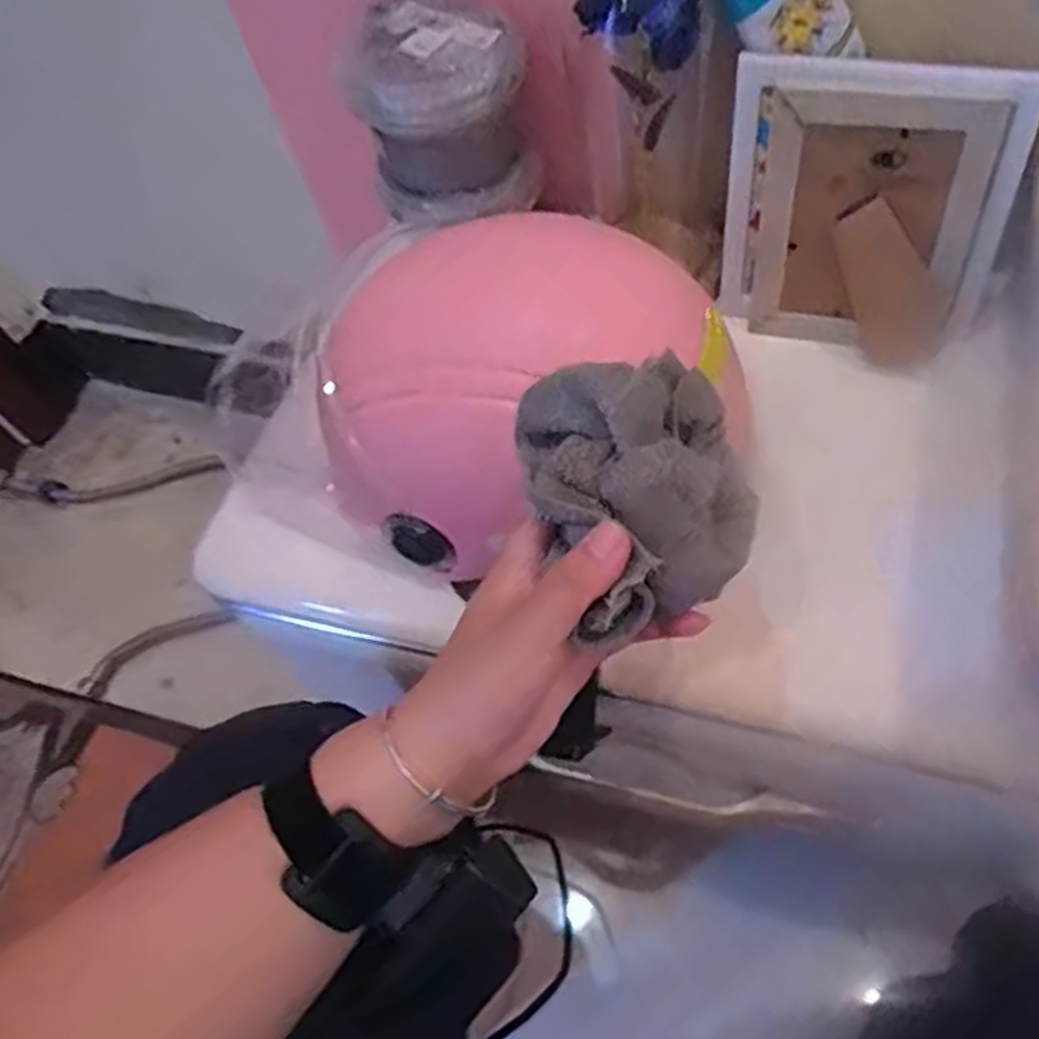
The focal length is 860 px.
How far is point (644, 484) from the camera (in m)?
0.31
